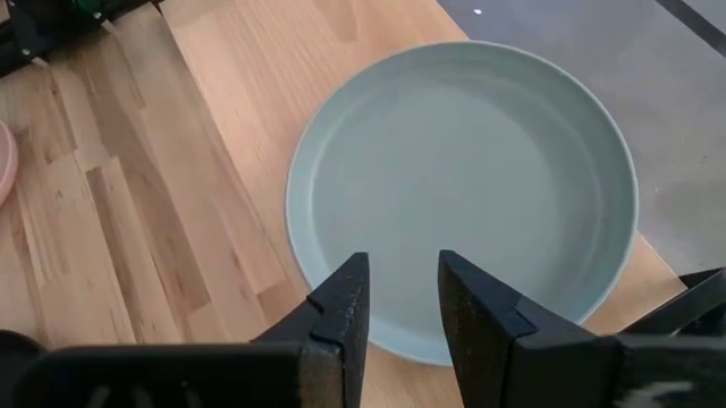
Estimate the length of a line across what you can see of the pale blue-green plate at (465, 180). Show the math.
Physical span ≈ 18.9 cm
Edges: (294, 251), (625, 143)
Span in pixels = sqrt((625 - 294)^2 + (251 - 143)^2) = 348 px
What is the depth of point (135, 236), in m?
0.420
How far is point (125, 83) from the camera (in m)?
0.494
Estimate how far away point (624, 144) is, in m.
0.194
